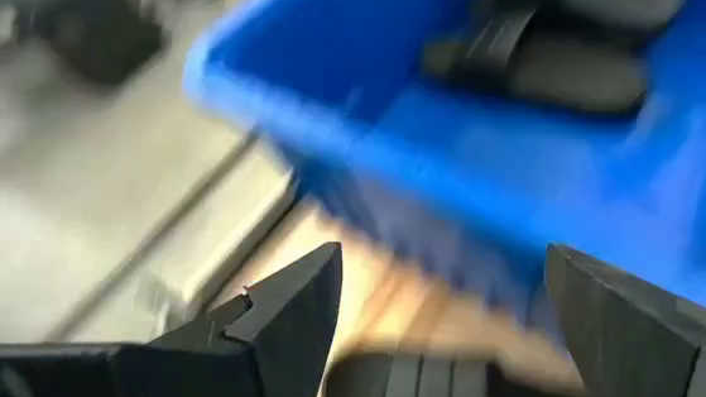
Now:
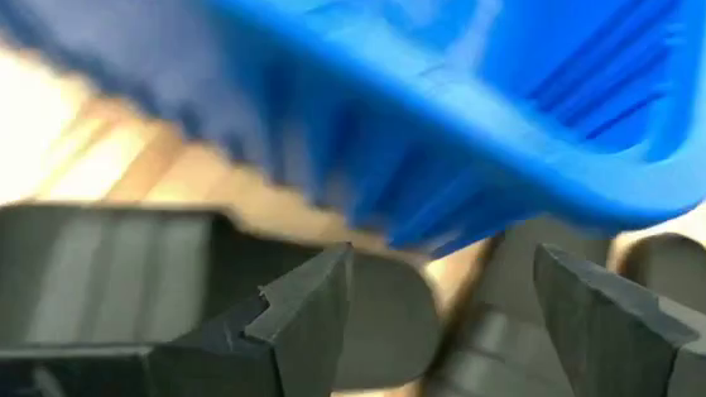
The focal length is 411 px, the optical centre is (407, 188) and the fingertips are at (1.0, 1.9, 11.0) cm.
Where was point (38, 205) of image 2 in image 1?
[364, 353]
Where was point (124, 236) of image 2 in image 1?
[424, 380]
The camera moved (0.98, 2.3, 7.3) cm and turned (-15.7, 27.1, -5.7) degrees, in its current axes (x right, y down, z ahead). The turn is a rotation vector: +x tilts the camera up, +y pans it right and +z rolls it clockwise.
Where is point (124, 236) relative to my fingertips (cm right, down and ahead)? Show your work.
In image 1: (424, 380)
Lens distortion: small
With the camera's turn undone = (424, 380) rotated by (15.7, -27.1, 5.7) degrees = (210, 257)
Parallax in x = 210 - 124 = 86 px
Pixels from centre = 210 - 407 = -197 px
Depth = (focal length * move right - pixels from centre * move ahead) / parallax = (411 * 0.98 - (-197) * 7.3) / 86 = (402.78 - (-1438.1)) / 86 = 1840.88 / 86 = 21.4 cm
Right of the camera: about -14.9 cm
Down from the camera: about 2.5 cm
From the fingertips = (right, down, depth) - fingertips = (-14.9, 2.5, 21.4) - (1.0, 1.9, 11.0) = (-15.9, 0.6, 10.4) cm
Is that point where the fingertips would close? no
